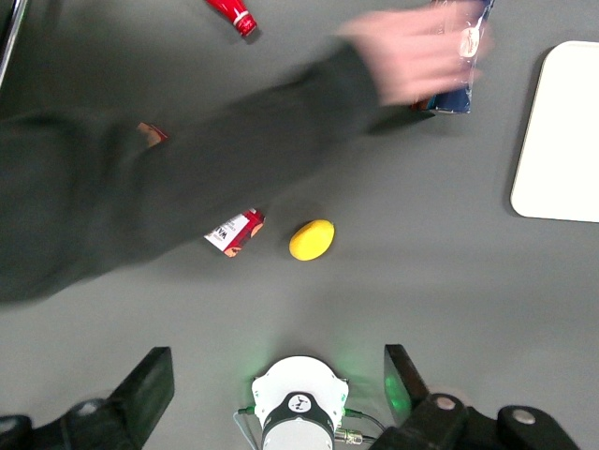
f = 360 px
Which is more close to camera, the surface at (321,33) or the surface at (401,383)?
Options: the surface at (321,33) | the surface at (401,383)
the surface at (401,383)
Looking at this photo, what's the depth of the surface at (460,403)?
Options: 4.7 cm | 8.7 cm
8.7 cm
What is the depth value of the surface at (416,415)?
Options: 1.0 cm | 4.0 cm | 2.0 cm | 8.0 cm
8.0 cm
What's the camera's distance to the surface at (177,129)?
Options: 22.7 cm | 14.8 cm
22.7 cm
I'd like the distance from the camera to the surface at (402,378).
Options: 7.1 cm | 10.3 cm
10.3 cm
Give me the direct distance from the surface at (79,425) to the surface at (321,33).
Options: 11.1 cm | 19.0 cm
19.0 cm
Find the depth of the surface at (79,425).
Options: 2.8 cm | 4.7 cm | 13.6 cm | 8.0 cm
8.0 cm
